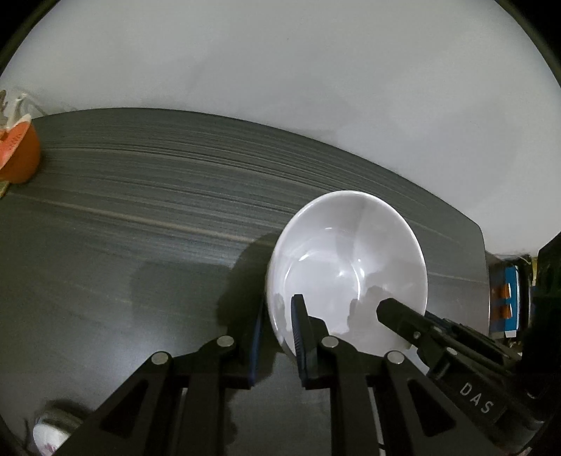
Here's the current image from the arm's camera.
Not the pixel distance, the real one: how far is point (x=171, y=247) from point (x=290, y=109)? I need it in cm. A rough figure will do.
approx. 19 cm
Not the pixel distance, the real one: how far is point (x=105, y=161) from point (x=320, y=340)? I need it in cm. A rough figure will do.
approx. 26 cm
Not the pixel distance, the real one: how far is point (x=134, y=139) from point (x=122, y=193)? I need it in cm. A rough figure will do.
approx. 7 cm
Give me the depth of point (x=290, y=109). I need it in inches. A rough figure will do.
approx. 8 in
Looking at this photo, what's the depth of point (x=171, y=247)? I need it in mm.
approx. 171 mm
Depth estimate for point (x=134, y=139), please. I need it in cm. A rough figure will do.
approx. 18 cm
